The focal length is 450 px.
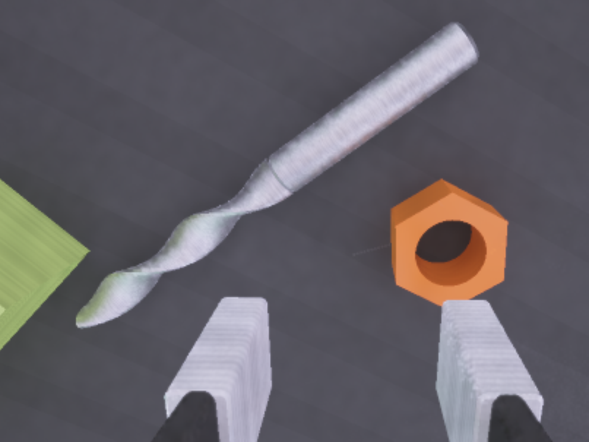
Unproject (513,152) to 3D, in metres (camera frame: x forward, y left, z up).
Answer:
(0.105, -0.055, 0.017)

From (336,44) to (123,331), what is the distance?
3.81 inches

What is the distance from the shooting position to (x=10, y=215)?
0.118 metres

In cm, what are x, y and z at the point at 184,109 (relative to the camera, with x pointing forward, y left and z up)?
(11.2, 2.5, 2.7)

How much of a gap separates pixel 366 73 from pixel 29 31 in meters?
0.077

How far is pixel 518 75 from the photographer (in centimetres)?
9.9

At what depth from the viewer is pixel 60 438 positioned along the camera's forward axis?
0.150m

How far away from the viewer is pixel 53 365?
0.463 feet

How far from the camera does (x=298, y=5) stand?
0.101 meters

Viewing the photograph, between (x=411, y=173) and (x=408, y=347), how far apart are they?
51 mm

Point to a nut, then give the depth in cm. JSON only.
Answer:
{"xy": [465, 267], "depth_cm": 10.9}

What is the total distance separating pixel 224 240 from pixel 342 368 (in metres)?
0.050

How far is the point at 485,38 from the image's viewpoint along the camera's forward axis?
9.8 cm

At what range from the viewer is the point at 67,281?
13.2 centimetres

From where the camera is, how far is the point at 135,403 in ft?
0.468
